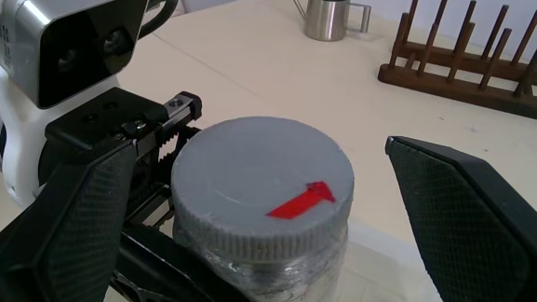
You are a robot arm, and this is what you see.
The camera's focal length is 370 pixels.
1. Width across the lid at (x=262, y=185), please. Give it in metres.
0.047 m
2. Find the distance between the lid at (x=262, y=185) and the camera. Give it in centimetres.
9.7 cm
